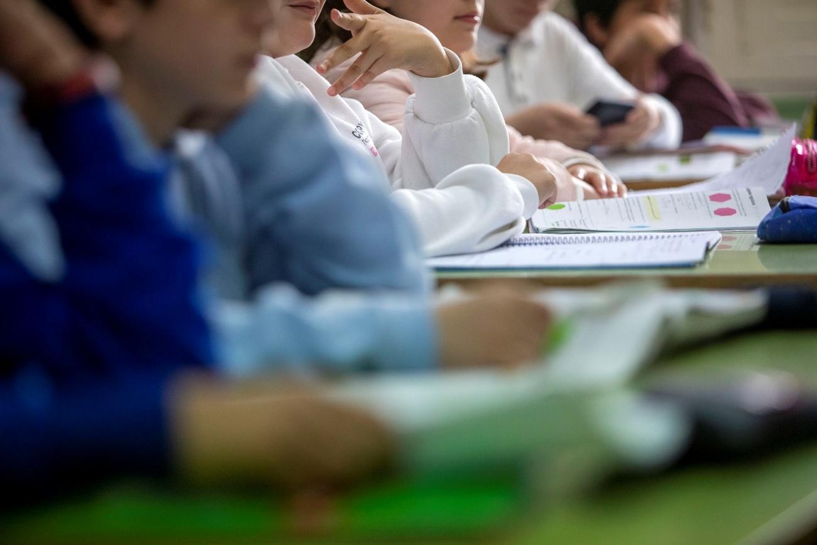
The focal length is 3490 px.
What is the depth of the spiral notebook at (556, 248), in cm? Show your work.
Edges: (430, 259), (705, 257)
True size ≈ 30.1 cm
Size in the image = √((705 − 430)² + (259 − 257)²) = 275 px
Depth = focal length × true size ÷ size in the image = 3490 × 30.1 ÷ 275 = 382.0 cm
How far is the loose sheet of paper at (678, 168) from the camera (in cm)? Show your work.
Edges: (608, 168), (735, 164)
True size ≈ 17.9 cm
Size in the image = √((735 − 608)² + (168 − 164)²) = 127 px
Depth = focal length × true size ÷ size in the image = 3490 × 17.9 ÷ 127 = 491.9 cm
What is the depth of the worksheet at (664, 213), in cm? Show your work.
Edges: (533, 214), (770, 208)
True size ≈ 27.8 cm
Size in the image = √((770 − 533)² + (214 − 208)²) = 237 px
Depth = focal length × true size ÷ size in the image = 3490 × 27.8 ÷ 237 = 409.4 cm
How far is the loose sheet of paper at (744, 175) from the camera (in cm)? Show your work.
Edges: (636, 194), (796, 123)
True size ≈ 21.7 cm
Size in the image = √((796 − 636)² + (194 − 123)²) = 175 px
Depth = focal length × true size ÷ size in the image = 3490 × 21.7 ÷ 175 = 432.8 cm
